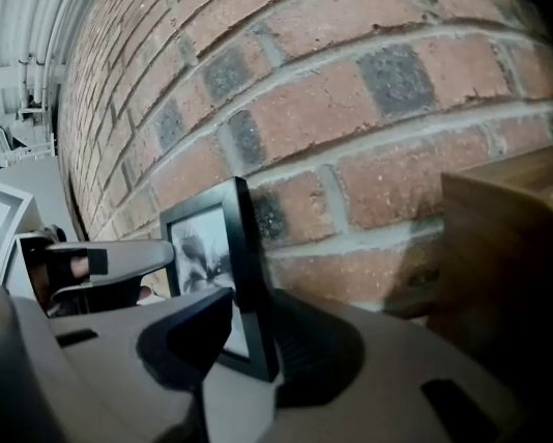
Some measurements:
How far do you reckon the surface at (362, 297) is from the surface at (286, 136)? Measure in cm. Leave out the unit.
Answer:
13
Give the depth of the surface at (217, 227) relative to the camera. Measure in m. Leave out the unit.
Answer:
0.11
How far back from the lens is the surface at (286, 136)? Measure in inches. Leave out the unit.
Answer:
4
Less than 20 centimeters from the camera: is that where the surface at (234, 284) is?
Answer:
yes
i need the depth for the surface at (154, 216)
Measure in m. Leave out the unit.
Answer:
0.16
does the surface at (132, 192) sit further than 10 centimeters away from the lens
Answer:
yes
